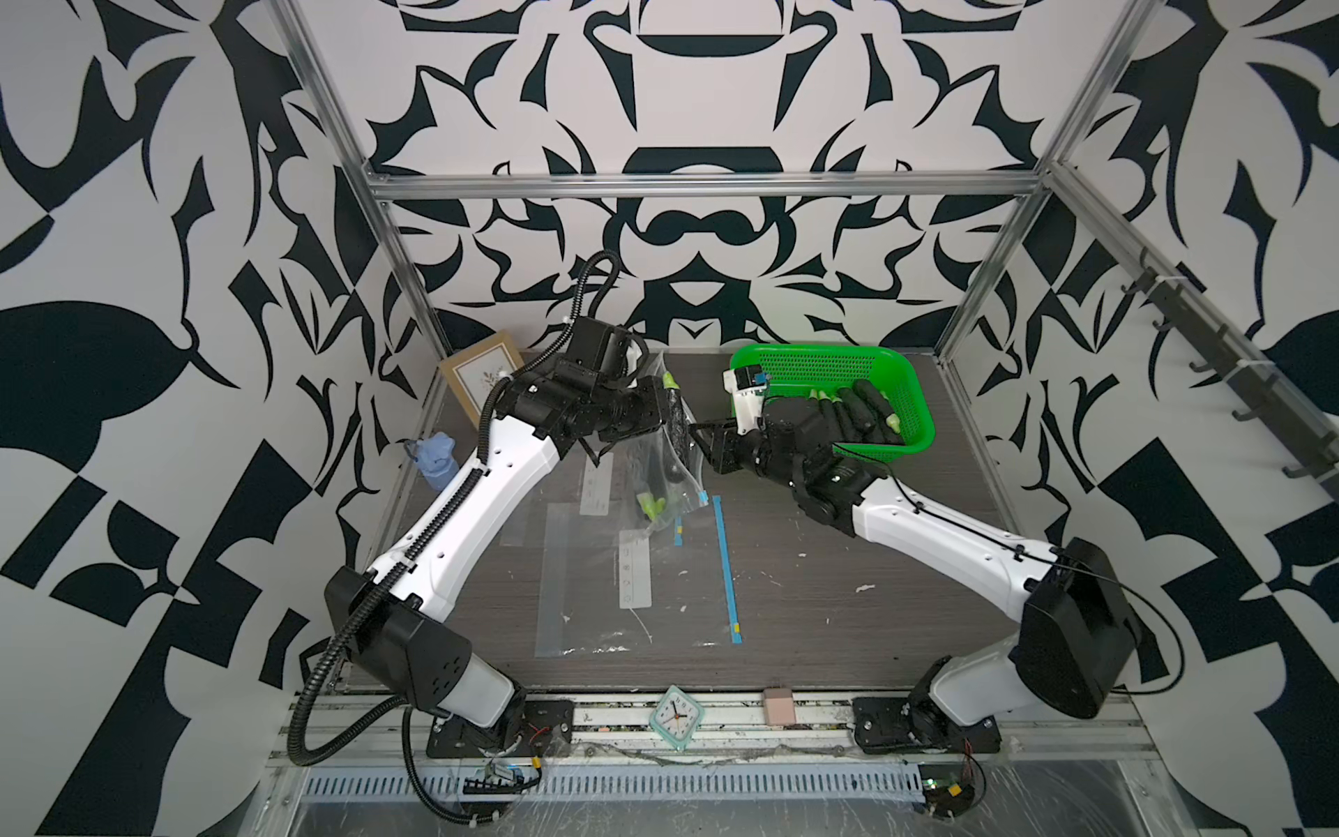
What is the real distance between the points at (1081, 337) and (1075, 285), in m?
0.091
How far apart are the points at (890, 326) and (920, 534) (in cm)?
82.7
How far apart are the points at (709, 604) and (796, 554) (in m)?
0.177
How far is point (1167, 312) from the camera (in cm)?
69.2
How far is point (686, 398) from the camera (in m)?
0.788
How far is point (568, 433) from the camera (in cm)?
51.8
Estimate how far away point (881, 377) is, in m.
1.080
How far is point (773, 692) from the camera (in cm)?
77.5
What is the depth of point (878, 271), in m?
1.118
